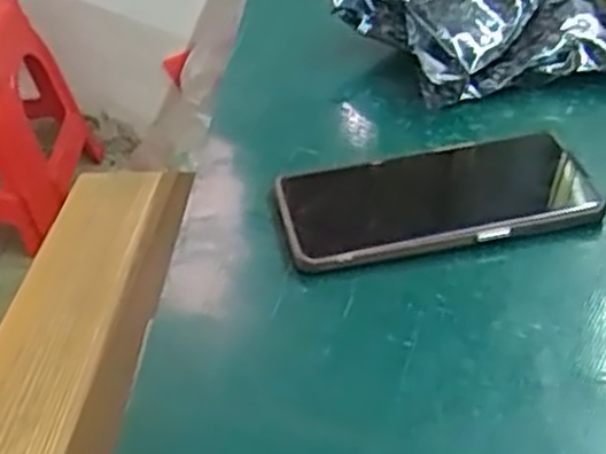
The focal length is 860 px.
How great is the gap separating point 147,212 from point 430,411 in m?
0.515

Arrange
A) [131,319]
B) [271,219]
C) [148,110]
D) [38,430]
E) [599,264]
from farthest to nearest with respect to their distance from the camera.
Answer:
[148,110], [131,319], [38,430], [271,219], [599,264]

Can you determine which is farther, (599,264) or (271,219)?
(271,219)

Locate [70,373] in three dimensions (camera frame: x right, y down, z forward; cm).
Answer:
(-17.7, 11.2, 65.9)

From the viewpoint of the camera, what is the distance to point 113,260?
78.0 cm

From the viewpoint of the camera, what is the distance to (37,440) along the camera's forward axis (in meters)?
0.616

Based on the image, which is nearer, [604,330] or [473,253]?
[604,330]

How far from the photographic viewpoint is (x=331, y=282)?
0.414 metres

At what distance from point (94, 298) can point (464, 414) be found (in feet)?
1.489

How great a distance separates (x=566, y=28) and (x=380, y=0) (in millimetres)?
119

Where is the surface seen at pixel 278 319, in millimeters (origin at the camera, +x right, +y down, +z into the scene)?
(-11, 43, 399)

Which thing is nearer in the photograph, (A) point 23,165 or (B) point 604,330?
(B) point 604,330

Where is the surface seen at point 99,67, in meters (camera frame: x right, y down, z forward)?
(-0.379, -0.298, 1.604)

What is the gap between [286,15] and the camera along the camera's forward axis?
25.00 inches

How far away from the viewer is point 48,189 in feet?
4.800

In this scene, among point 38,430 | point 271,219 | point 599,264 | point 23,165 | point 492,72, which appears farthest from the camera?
point 23,165

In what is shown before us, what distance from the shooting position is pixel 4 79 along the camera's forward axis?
1.413 m

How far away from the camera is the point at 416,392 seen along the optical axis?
0.360 meters

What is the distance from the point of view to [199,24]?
147.0 centimetres

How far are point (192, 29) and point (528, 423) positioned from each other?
4.107 ft

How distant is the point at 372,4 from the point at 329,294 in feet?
0.769

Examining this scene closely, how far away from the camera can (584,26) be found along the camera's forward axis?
0.521 meters

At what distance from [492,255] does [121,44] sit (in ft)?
4.157
